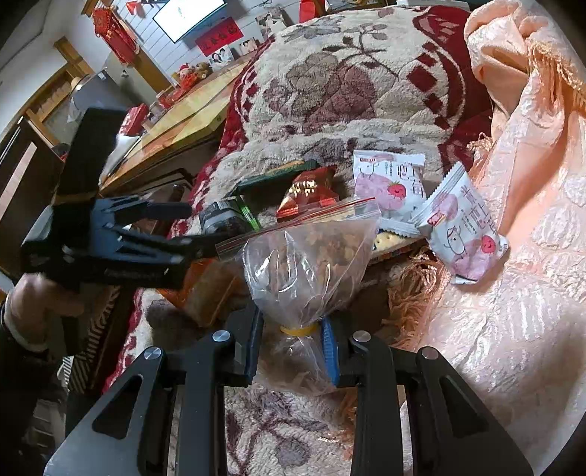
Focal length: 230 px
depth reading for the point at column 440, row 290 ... 13 centimetres
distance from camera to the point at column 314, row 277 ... 10 centimetres
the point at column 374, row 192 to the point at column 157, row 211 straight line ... 20 centimetres
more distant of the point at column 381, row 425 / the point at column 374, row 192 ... the point at column 374, row 192
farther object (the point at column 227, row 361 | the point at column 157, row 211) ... the point at column 157, row 211
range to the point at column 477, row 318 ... 11 centimetres
